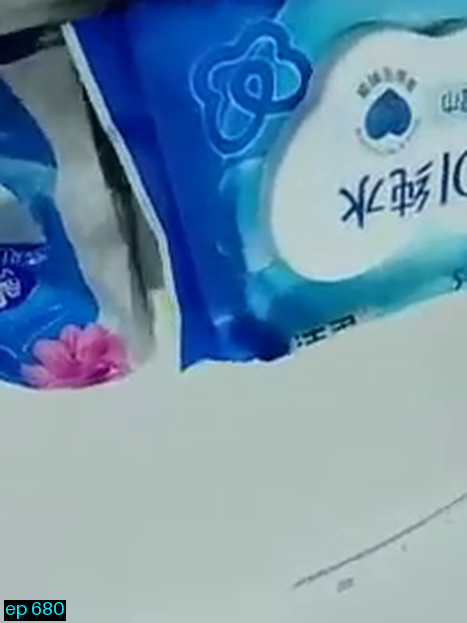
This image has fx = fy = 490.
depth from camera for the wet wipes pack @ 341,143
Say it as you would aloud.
twelve centimetres
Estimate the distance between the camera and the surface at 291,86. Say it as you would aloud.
eleven centimetres
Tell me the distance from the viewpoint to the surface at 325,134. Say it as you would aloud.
twelve centimetres
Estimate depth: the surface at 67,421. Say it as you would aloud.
eighteen centimetres
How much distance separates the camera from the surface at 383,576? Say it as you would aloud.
thirty-five centimetres
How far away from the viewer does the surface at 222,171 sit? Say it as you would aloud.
eleven centimetres
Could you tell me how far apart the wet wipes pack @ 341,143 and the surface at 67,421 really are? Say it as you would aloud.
fourteen centimetres
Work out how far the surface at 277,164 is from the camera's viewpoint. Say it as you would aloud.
twelve centimetres
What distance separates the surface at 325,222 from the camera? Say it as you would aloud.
thirteen centimetres
